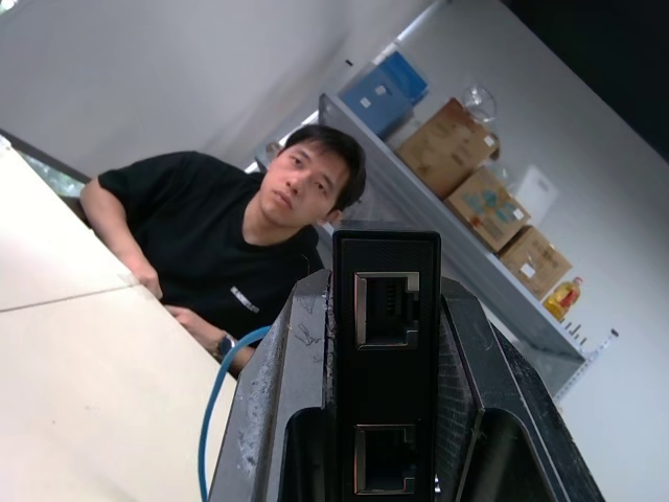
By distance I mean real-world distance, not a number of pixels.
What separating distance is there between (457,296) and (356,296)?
2.1cm

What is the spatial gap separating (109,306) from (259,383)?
1.615 ft

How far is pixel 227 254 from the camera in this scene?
2.926ft

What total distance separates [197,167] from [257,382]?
92.3cm

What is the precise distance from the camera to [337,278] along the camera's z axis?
0.076 meters

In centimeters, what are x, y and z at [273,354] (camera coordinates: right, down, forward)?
(-1.0, 1.7, 6.9)

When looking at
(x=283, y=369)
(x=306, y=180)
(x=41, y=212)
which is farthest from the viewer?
(x=306, y=180)

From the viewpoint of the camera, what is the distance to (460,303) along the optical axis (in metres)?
0.079

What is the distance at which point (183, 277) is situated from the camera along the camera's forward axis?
87.2 cm

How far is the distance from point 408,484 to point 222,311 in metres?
0.847

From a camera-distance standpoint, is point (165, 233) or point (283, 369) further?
point (165, 233)

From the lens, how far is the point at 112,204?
33.17 inches

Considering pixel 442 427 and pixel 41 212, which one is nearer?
pixel 442 427

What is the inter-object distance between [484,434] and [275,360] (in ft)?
0.113

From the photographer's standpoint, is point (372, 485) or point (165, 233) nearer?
point (372, 485)

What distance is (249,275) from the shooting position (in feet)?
2.970

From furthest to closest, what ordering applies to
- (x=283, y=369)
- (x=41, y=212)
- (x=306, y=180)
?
(x=306, y=180)
(x=41, y=212)
(x=283, y=369)

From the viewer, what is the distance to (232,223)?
90.8cm

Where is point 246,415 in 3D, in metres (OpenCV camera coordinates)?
(-0.013, 0.024, 0.061)

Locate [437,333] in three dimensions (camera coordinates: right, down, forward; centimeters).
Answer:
(1.9, 1.5, 7.6)

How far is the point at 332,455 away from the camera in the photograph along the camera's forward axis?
2.44 inches

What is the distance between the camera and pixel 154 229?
883mm

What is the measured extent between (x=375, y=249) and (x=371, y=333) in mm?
16
